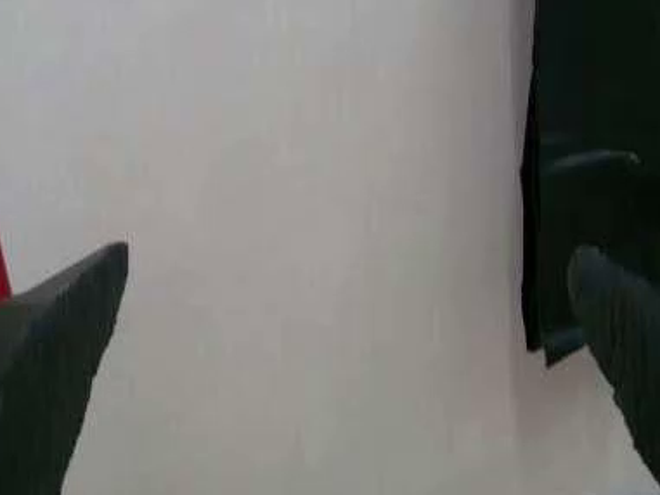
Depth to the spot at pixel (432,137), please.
around 18.4 in
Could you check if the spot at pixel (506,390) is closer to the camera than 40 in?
yep
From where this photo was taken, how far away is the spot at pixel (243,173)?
around 18.8 in
